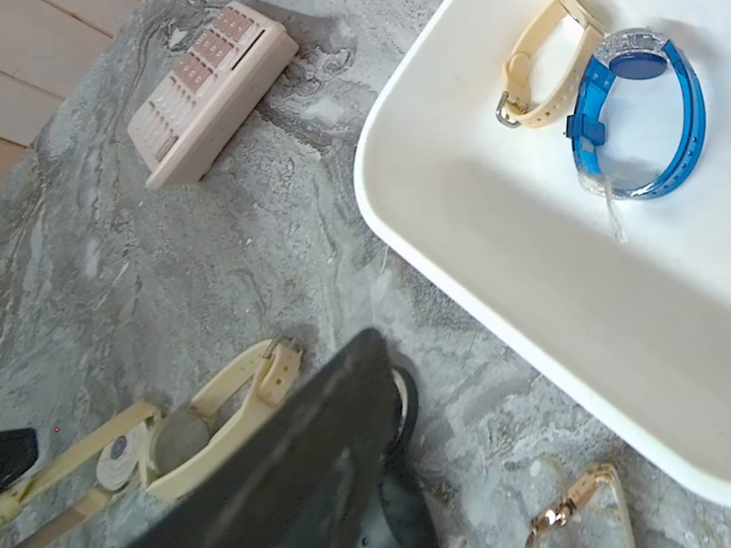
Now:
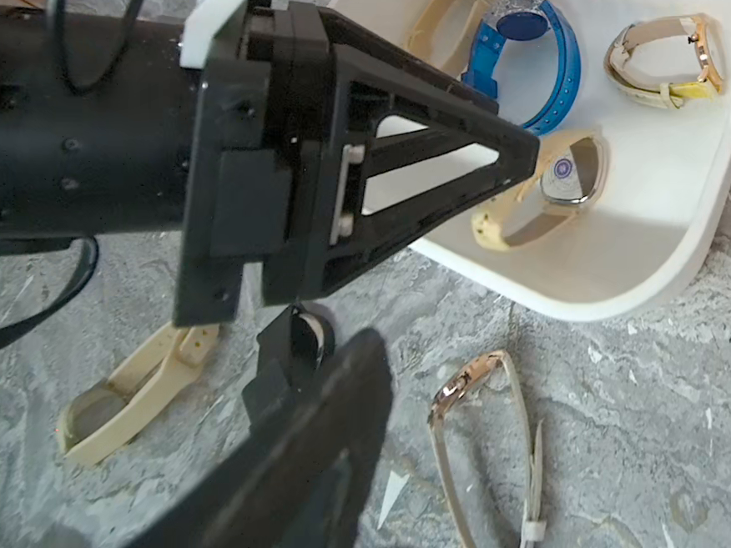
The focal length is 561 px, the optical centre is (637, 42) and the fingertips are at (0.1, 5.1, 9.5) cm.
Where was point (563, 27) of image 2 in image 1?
[689, 74]
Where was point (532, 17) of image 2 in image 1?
[653, 58]
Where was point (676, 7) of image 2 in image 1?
out of view
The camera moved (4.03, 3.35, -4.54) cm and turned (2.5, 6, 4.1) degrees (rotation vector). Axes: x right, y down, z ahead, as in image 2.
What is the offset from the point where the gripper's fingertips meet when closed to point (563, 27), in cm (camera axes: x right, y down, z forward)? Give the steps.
Match in image 1: (689, 74)
Lens distortion: small
Without the rotation = (689, 74) rotated by (-2.5, -6, -4.1) degrees = (633, 97)
Shift in x = 633 - 563 = 70 px
Pixels from centre = 633 - 637 = -4 px
Depth = (focal length · move right - pixels from centre · move ahead) / shift = (561 · 4.03 - (-4) · (-4.54)) / 70 = (2260.83 - 18.16) / 70 = 2242.67 / 70 = 32.0 cm
Right of the camera = (x - centre x) · depth / focal length = (563 - 637) · 32.0 / 561 = -4.2 cm
Down from the camera = (y - centre y) · depth / focal length = (27 - 42) · 32.0 / 561 = -0.9 cm
Offset = (right, down, depth) - fingertips = (-4.2, -0.9, 32.0) - (0.1, 5.1, 9.5) = (-4.3, -6.0, 22.5) cm
Between the fingers? no
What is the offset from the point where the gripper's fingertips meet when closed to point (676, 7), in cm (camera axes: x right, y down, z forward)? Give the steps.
Match in image 1: out of view, so can't triangulate
Depth ≈ 30.7 cm
Right of the camera = (x - centre x) · depth / focal length = (676 - 637) · 30.7 / 561 = 2.1 cm
Down from the camera = (y - centre y) · depth / focal length = (7 - 42) · 30.7 / 561 = -1.9 cm
Offset = (right, down, depth) - fingertips = (2.1, -1.9, 30.7) - (0.1, 5.1, 9.5) = (2.0, -7.0, 21.2) cm
Between the fingers? no
